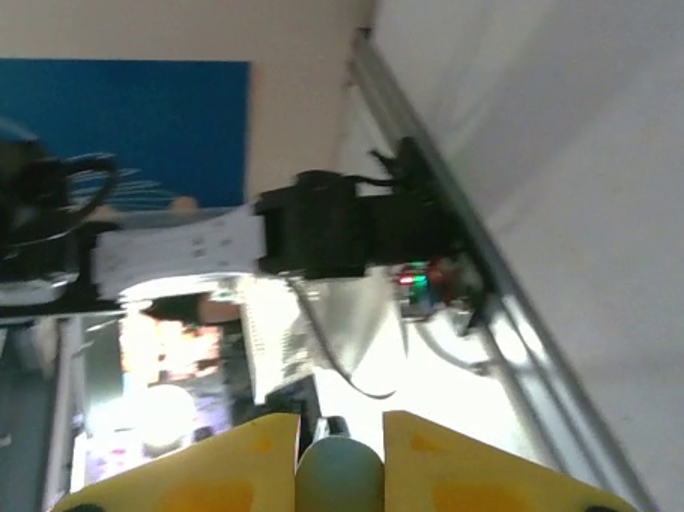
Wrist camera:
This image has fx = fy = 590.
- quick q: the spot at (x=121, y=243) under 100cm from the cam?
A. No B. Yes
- B
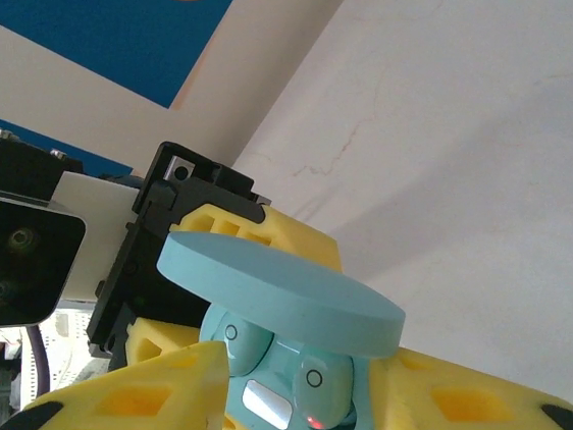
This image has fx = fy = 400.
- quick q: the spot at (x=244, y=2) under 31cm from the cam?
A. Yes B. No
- B
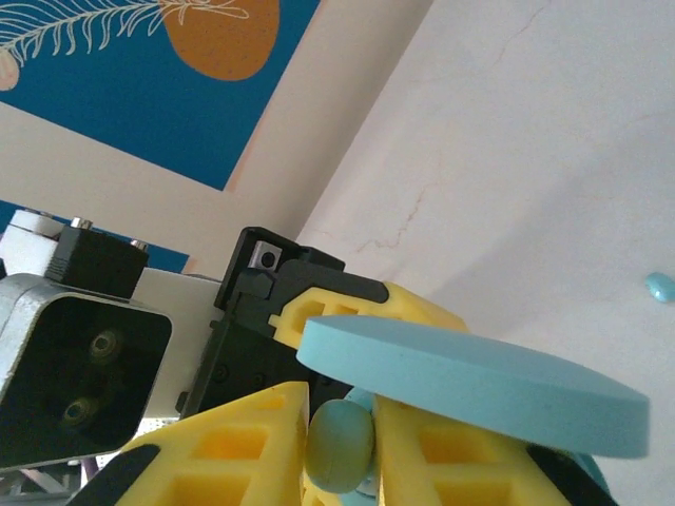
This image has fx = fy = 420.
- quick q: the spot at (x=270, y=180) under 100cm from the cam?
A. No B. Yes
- B
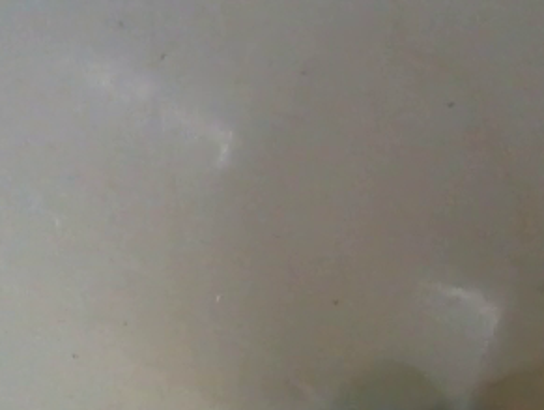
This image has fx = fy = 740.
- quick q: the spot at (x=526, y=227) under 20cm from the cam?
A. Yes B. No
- A
